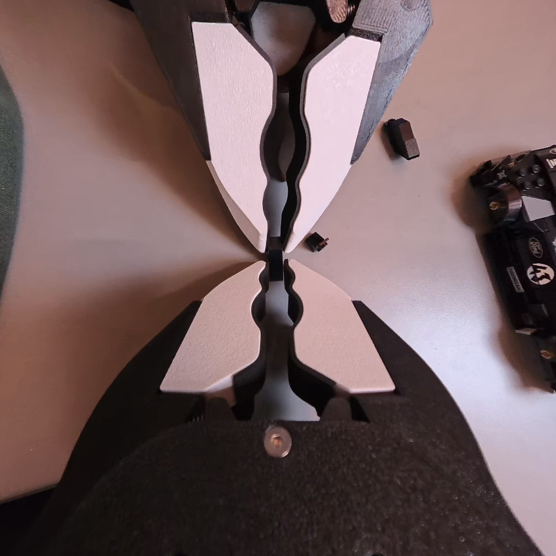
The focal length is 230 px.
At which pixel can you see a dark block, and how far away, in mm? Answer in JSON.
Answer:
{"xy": [401, 141], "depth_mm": 152}

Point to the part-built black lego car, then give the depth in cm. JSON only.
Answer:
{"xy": [529, 265], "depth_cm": 14.1}

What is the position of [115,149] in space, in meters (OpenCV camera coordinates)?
(-0.105, -0.083, 0.151)

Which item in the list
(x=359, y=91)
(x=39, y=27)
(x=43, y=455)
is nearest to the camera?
(x=359, y=91)

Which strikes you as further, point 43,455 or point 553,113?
point 553,113

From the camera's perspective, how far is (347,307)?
92mm

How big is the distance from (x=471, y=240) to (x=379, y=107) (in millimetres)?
119

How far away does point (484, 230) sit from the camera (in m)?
0.160

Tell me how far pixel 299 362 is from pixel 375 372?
0.022m

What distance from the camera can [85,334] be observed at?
0.454 ft

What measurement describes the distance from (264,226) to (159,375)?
0.079 metres

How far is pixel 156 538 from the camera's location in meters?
0.038

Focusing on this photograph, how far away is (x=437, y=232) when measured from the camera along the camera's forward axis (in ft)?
0.517

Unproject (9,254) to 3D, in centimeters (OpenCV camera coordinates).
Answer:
(-16.1, -1.4, 14.0)

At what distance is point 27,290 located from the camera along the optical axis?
0.139 m

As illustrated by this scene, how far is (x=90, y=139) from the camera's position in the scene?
151 mm

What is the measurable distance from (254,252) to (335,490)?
0.122 meters

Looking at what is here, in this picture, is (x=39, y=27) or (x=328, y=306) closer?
(x=328, y=306)

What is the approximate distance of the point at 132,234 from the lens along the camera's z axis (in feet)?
0.479
